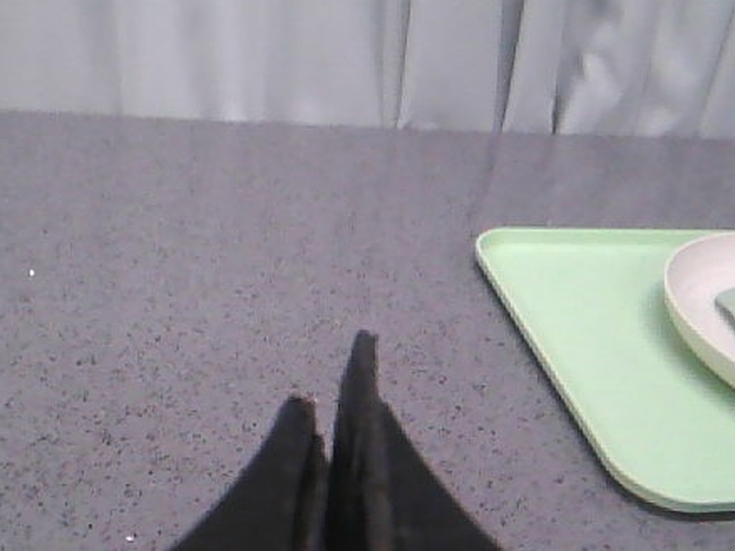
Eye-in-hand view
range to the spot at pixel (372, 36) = 76 cm
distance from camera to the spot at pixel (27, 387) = 41 cm
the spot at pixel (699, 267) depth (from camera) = 56 cm
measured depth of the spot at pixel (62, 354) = 44 cm
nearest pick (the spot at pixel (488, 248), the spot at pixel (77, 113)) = the spot at pixel (488, 248)
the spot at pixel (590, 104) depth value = 84 cm
